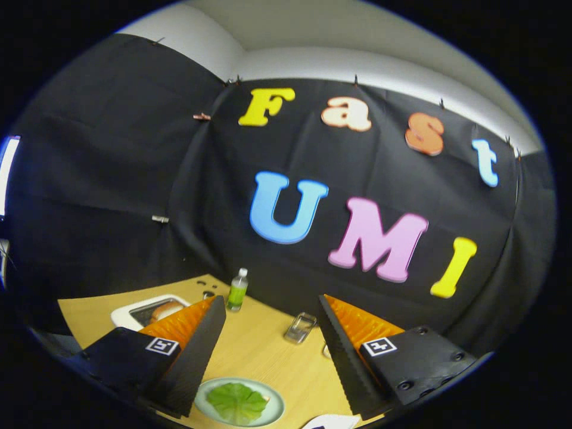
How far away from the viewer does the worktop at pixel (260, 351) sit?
Its depth is about 45.7 centimetres.

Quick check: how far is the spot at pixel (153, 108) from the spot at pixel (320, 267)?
Estimated: 121.4 centimetres.

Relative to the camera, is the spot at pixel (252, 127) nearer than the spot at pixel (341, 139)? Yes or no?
No.

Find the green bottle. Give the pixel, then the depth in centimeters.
(238, 289), 64.3 centimetres

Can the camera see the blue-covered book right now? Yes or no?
No.

